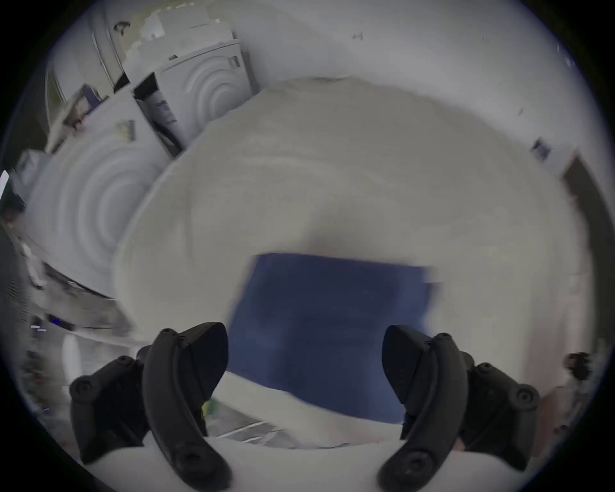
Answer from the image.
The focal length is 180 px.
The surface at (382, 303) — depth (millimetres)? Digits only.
206

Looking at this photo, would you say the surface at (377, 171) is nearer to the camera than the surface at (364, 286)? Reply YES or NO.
NO

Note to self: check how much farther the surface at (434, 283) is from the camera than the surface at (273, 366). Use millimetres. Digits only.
29

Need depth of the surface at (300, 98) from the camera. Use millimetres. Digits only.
543

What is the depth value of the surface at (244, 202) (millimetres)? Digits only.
309

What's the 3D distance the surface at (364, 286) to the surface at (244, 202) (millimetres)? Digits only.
243

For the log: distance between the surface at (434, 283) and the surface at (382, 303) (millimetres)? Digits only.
87

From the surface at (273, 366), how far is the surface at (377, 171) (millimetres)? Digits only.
356

